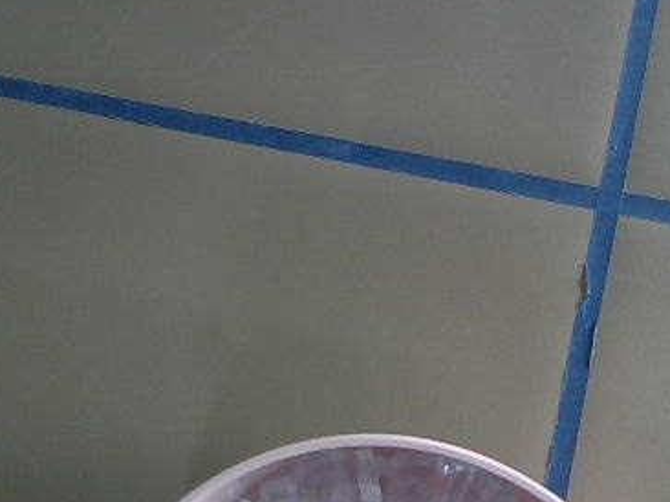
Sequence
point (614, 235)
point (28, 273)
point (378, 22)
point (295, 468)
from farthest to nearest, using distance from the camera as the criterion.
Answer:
point (28, 273) > point (378, 22) > point (614, 235) > point (295, 468)

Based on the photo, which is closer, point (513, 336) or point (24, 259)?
point (513, 336)

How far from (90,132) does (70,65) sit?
3.4 centimetres

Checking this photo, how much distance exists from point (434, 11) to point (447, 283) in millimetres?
122

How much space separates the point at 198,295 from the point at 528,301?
0.147m

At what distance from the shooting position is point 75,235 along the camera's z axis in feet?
1.325

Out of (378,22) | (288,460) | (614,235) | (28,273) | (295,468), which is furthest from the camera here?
(28,273)

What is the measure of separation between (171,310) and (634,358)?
0.671 ft

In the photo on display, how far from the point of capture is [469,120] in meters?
0.369

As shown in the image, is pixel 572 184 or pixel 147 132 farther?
pixel 147 132

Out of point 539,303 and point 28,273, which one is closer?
point 539,303

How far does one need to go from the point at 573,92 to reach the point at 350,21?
10.6 centimetres

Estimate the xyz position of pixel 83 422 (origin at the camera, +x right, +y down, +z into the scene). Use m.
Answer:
(-0.111, 0.076, 0.400)

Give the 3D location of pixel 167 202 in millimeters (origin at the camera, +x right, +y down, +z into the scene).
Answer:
(-76, -23, 396)

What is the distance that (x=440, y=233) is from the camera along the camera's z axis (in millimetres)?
370

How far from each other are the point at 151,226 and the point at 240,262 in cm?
4.5

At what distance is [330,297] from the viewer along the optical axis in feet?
1.245

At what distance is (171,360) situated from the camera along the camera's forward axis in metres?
0.393

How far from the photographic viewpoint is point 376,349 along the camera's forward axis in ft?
1.228

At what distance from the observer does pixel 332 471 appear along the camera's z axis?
0.315 metres

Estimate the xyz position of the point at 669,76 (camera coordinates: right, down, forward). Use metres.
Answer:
(0.145, -0.076, 0.352)

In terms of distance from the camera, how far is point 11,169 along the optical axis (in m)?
0.411

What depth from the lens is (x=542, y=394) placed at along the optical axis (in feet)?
1.179
